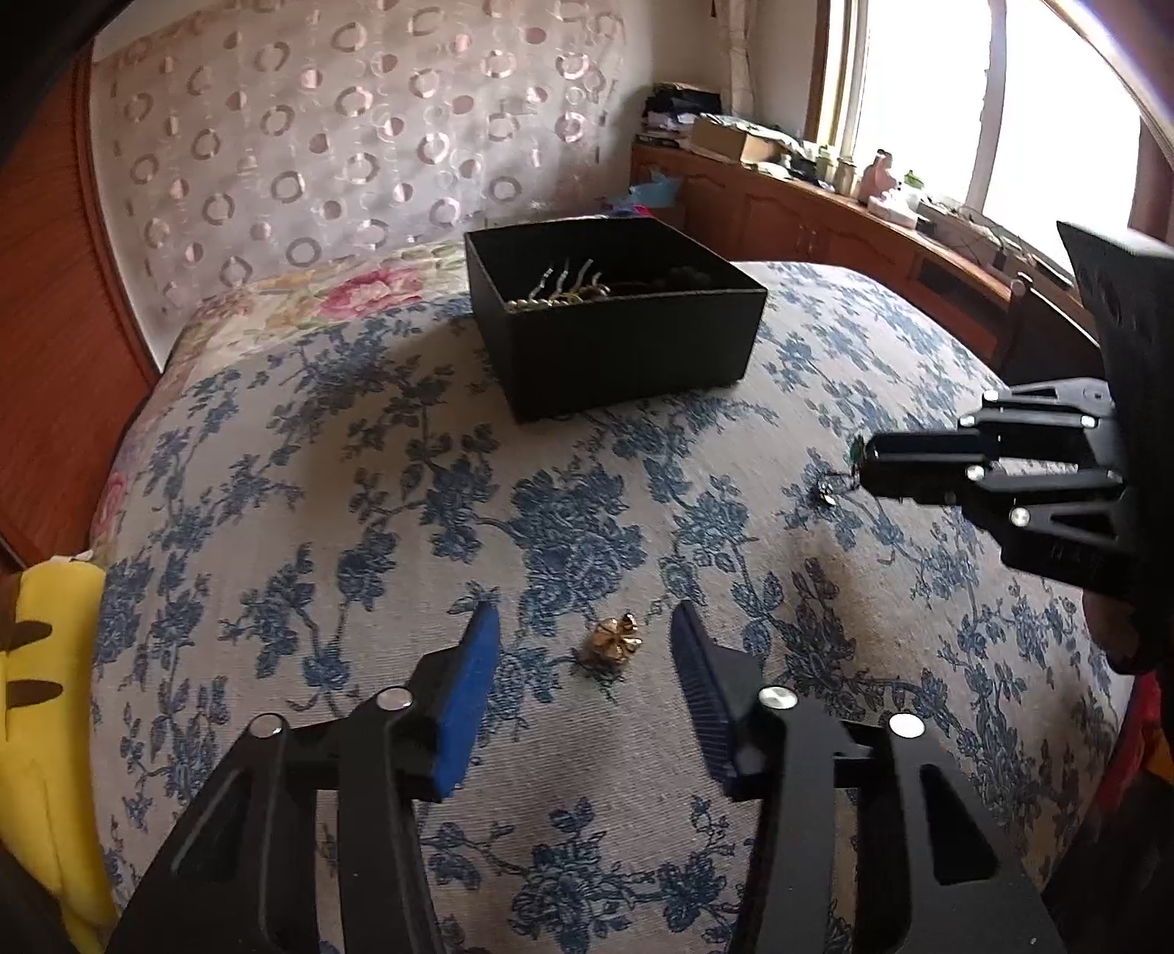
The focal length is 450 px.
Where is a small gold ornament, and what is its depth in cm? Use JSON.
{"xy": [615, 641], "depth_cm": 13.3}
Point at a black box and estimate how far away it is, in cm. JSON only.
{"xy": [613, 323], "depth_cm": 17.5}
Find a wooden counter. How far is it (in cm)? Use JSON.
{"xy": [844, 221], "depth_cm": 104.3}
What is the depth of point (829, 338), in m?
0.279
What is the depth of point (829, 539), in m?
0.166
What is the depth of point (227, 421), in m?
0.204
